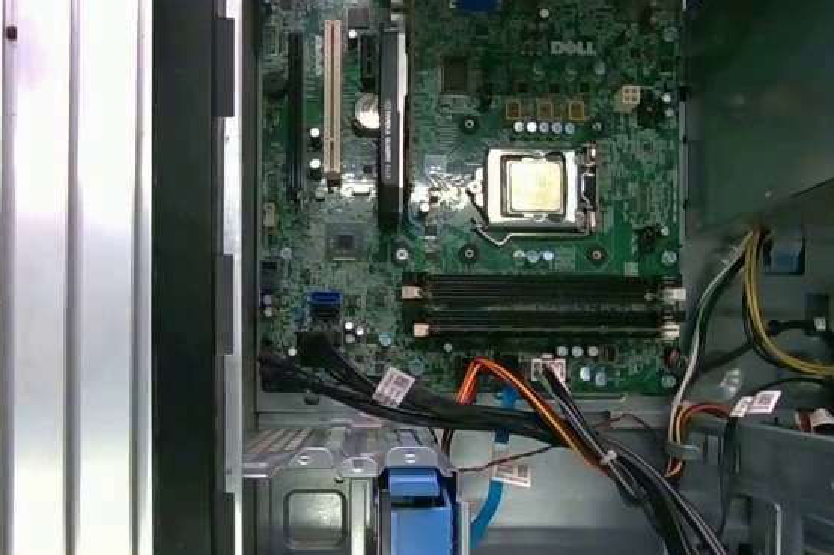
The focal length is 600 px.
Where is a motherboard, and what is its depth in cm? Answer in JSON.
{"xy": [470, 152], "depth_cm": 34.9}
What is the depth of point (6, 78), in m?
0.362
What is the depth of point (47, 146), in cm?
36.0
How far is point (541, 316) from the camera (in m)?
0.343
